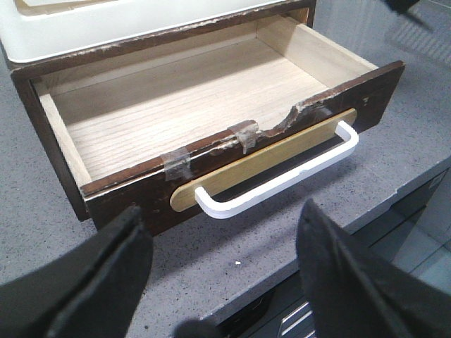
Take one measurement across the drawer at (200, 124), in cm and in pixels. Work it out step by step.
Actual size ≈ 31.3 cm
Edge pixels: (63, 158), (398, 77)
Size in pixels = sqrt((398 - 63)^2 + (158 - 77)^2) = 345 px
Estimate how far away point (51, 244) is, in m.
0.403
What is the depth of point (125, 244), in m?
0.093
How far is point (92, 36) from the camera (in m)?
0.311
